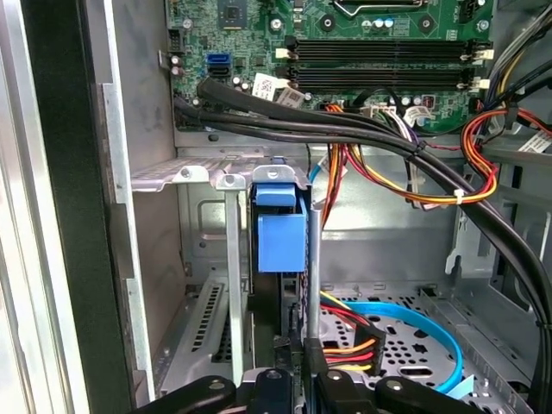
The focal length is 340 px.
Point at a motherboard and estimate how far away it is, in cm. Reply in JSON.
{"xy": [379, 43], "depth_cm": 25.8}
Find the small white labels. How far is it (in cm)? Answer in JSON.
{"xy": [268, 85], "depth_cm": 20.0}
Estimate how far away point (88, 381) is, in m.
0.146
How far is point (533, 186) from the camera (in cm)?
22.1
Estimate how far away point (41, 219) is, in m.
0.128
